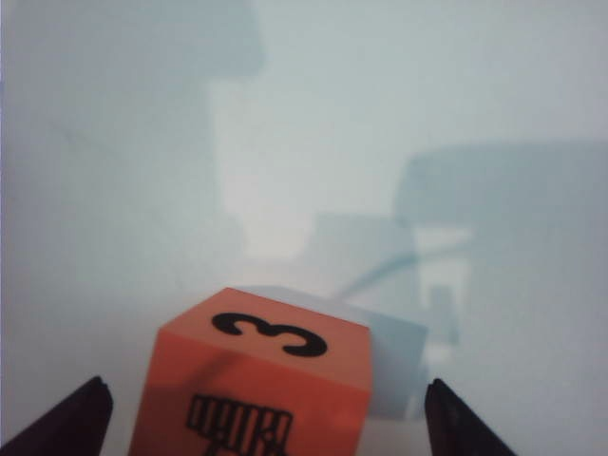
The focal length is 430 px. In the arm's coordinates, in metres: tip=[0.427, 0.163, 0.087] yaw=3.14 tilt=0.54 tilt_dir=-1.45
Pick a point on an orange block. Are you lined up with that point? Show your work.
Orange block: at (257, 381)
Where the gripper would land: (269, 394)
Offset right in the picture ≈ -0.002 m
Offset up in the picture ≈ 0.003 m
Picture right, in the arm's axes = (cos(yaw), sin(yaw)) = (cos(3.14), sin(3.14)) = (-1.000, 0.002)
Picture up, in the arm's axes = (-sin(yaw), cos(yaw)) = (-0.002, -1.000)
Move = offset right × picture right + offset up × picture up = -0.002 × (-1.000, 0.002) + 0.003 × (-0.002, -1.000) = (0.002, -0.003) m
New position = tip + move = (0.427, 0.163) + (0.002, -0.003) = (0.429, 0.160) m
Length of the move = √(0.002² + (-0.003)²) = 0.004 m
Lined up (within 0.02 m)? 0.004 < 0.02, so yes
